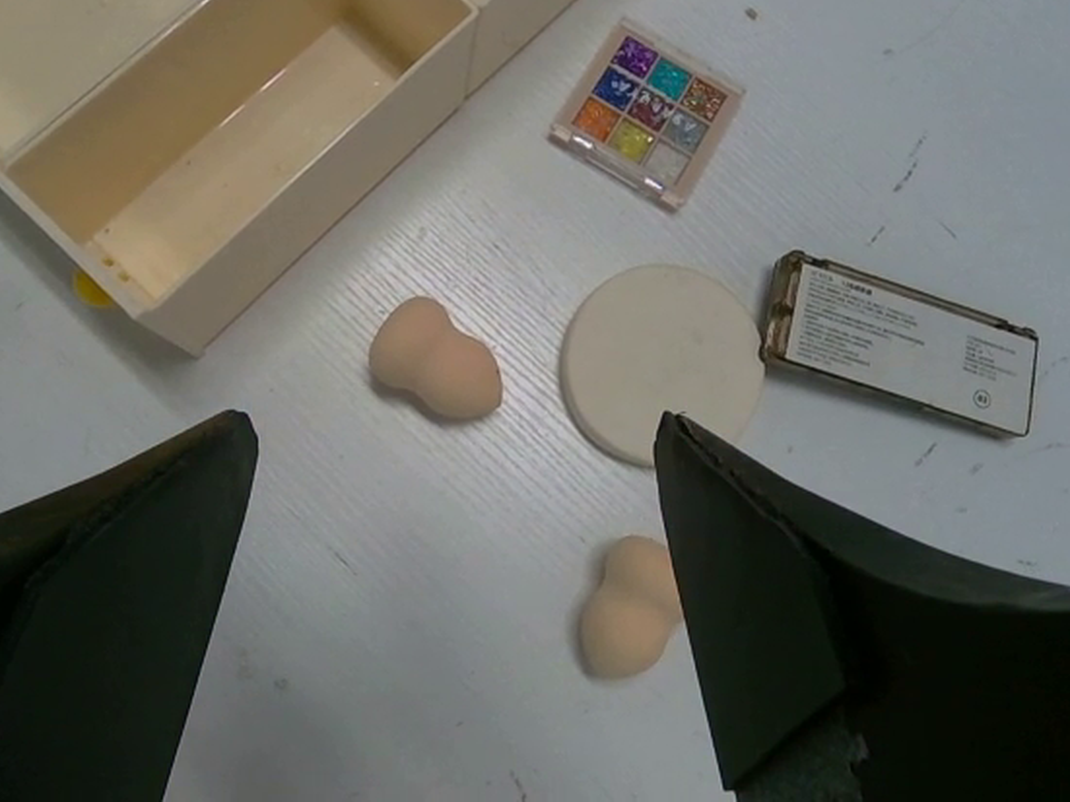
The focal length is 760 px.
Input: Compared with panning right, does panning the camera left carry more or less chance of the pale wooden three-compartment tray seen at (x=185, y=63) blocking the middle of the view?
Output: more
Input: If the camera were level and pointing due south, would the pale wooden three-compartment tray seen at (x=185, y=63) be toward the west or east?
Output: east
